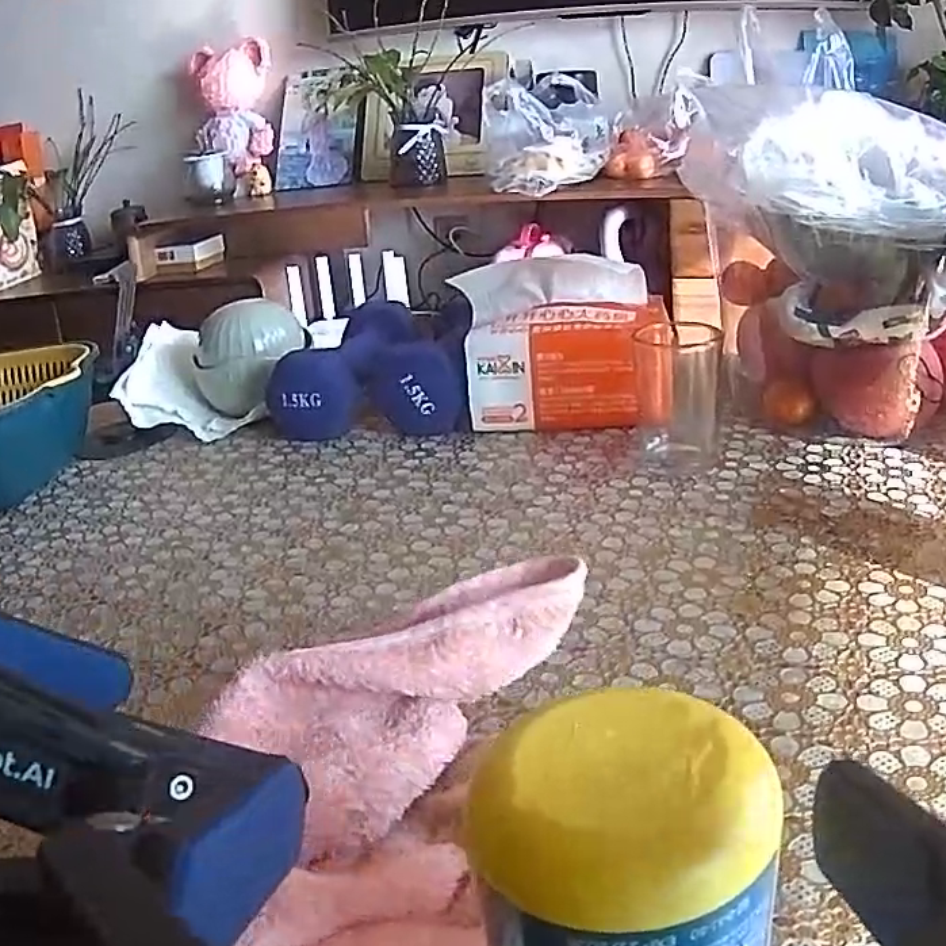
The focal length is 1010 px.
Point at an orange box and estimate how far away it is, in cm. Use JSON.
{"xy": [542, 370], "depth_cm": 63.4}
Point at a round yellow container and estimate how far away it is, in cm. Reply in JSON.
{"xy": [624, 822], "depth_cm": 17.2}
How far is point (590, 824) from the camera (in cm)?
17.2
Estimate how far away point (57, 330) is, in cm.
218.3
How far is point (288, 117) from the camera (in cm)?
213.5
